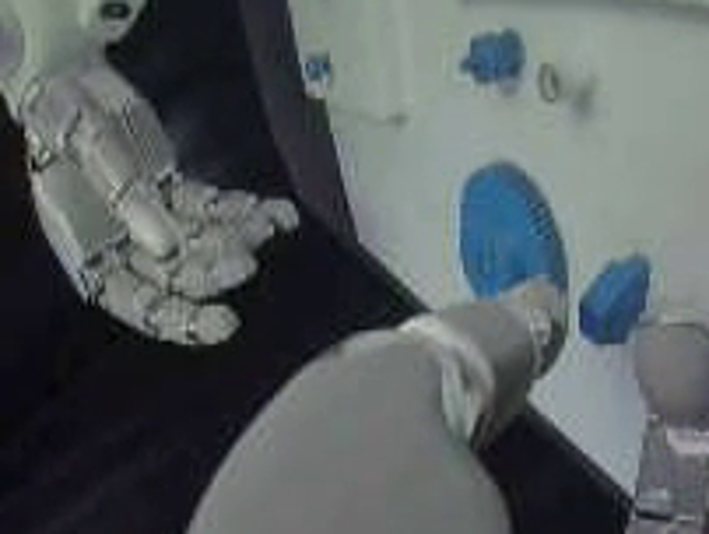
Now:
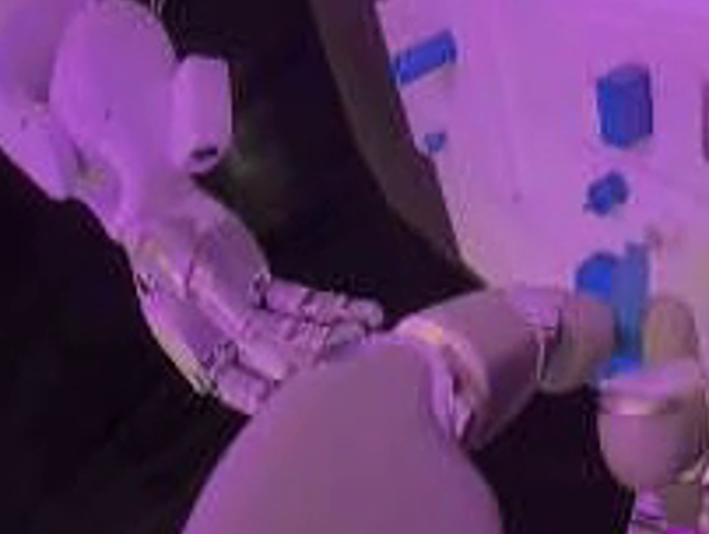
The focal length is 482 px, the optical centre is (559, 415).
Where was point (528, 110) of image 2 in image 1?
out of view
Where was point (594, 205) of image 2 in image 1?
[479, 67]
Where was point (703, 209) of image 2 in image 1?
[623, 29]
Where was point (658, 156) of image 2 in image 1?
out of view
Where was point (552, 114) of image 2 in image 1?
out of view
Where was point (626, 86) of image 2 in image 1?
out of view
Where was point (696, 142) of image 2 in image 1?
out of view
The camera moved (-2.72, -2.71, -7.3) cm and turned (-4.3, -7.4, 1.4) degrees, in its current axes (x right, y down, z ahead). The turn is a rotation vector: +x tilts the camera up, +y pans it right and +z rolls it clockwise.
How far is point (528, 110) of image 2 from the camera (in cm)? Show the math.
In image 1: out of view, so can't triangulate
Estimated depth ~ 22.6 cm
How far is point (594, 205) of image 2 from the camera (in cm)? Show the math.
In image 1: (479, 67)
Lens distortion: too large to triangulate
Estimated depth ~ 21.3 cm
